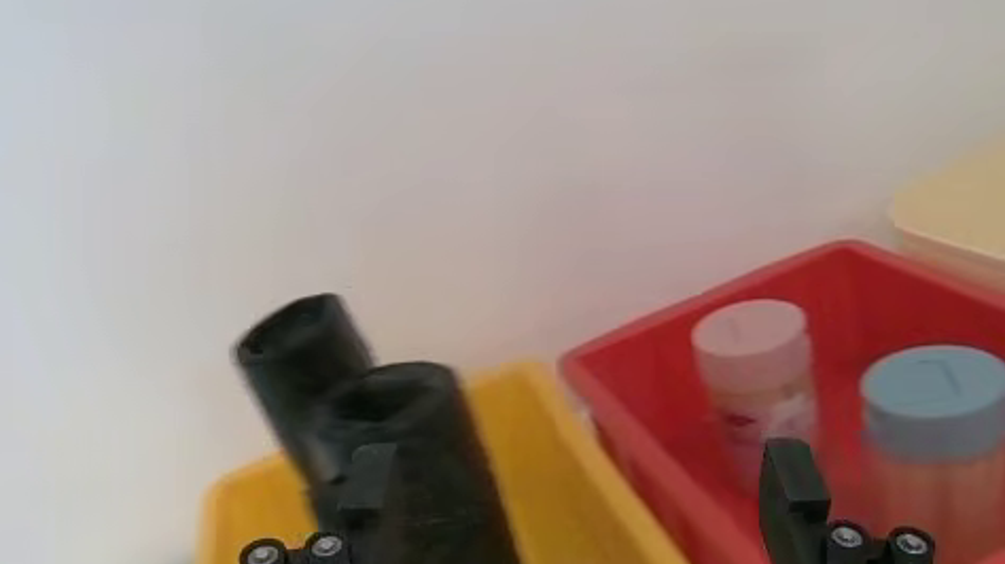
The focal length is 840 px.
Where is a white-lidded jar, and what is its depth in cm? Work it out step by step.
Position in the image: (751, 344)
Opposite edges: (713, 409), (810, 376)
Apparent size = sqrt((810 - 713)^2 + (409 - 376)^2) = 102 px
Physical size ≈ 4.5 cm
Distance = focal length * physical size / apparent size = 840 * 4.5 / 102 = 37.1 cm
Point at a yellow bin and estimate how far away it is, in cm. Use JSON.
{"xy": [624, 554], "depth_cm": 31.7}
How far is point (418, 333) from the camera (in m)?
0.486
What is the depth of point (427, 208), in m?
0.465
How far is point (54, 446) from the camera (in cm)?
43.6
